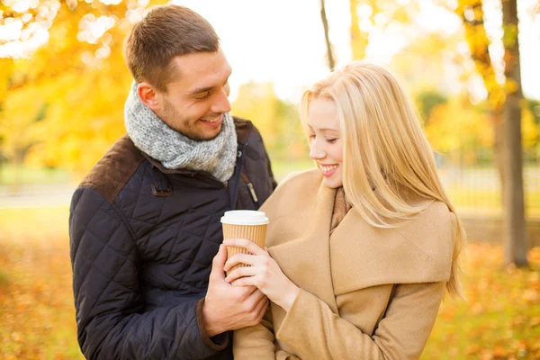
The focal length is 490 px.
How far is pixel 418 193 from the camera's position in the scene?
2.17 m

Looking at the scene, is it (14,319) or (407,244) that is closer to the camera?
(407,244)

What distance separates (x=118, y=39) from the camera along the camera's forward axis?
6156mm

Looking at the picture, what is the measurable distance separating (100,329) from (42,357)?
10.7 ft

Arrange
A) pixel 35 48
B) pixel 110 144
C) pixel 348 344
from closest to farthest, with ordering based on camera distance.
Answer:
pixel 348 344
pixel 35 48
pixel 110 144

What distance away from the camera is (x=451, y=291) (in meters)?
2.35

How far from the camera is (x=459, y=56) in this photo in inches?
280

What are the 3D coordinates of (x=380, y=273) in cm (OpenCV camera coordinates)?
(45, 38, 200)

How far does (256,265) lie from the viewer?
78.6 inches

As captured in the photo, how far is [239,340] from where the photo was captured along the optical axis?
2197 mm

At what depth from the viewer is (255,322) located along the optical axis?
210 cm

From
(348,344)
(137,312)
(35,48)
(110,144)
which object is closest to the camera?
(348,344)

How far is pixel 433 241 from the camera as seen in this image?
2020 mm

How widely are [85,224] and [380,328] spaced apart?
1.35 m

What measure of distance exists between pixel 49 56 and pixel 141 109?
186 inches

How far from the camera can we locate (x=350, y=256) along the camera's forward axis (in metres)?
2.08

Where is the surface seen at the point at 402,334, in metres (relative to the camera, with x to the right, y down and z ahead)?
(0.54, 0.62, 1.97)

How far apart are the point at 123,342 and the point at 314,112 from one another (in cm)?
133

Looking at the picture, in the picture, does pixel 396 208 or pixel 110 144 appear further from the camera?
pixel 110 144

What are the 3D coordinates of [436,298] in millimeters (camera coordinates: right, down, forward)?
(701, 499, 2055)

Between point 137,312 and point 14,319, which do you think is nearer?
point 137,312

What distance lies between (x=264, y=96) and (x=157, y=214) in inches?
809

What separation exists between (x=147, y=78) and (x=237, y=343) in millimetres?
1308
